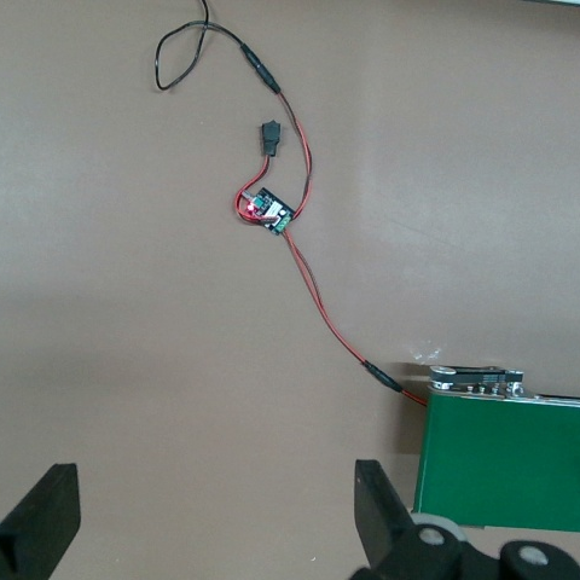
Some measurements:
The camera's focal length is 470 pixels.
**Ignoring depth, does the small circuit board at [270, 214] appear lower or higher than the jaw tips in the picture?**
higher

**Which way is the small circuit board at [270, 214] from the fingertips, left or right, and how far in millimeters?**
right: 34

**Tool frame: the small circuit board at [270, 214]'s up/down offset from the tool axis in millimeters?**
up: 123

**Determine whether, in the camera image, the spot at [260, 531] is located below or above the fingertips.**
below

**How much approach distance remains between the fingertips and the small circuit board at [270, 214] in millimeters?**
398

